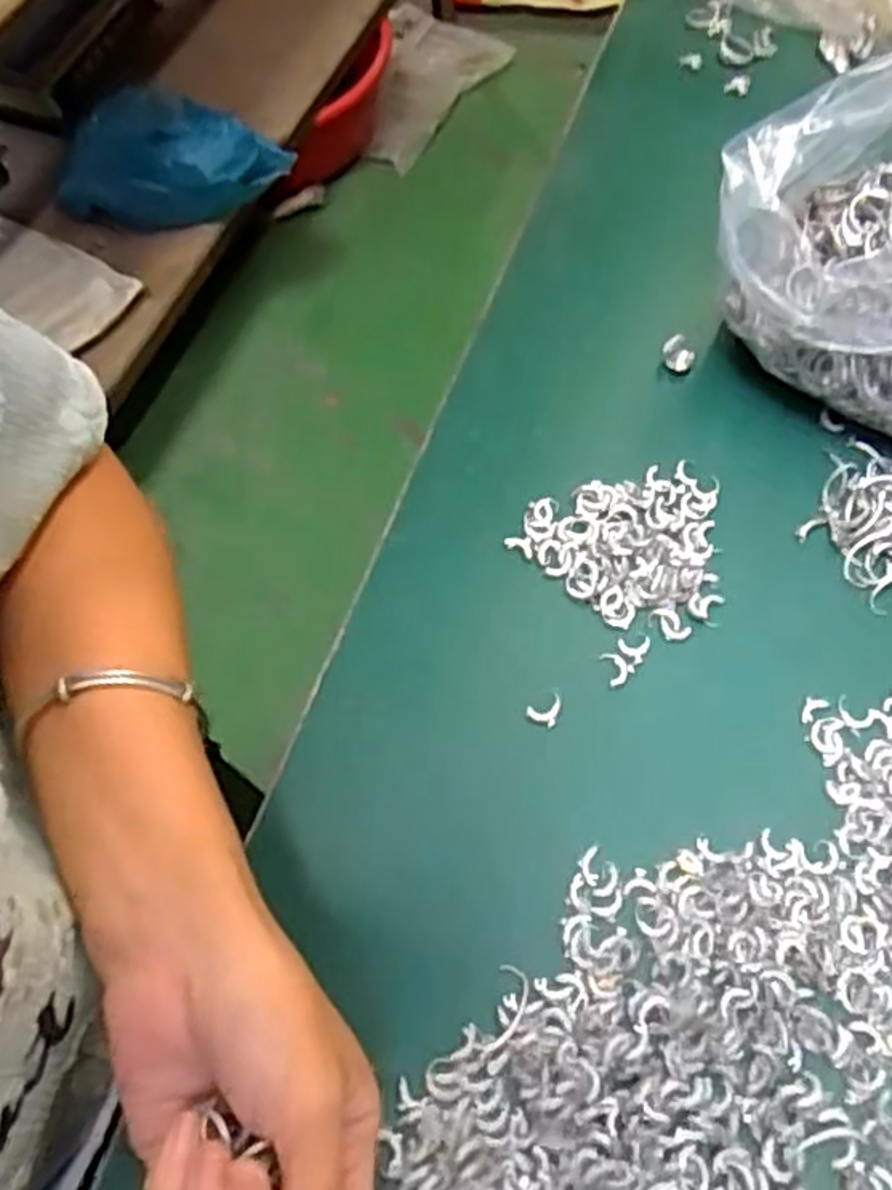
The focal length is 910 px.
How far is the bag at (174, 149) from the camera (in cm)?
119.2
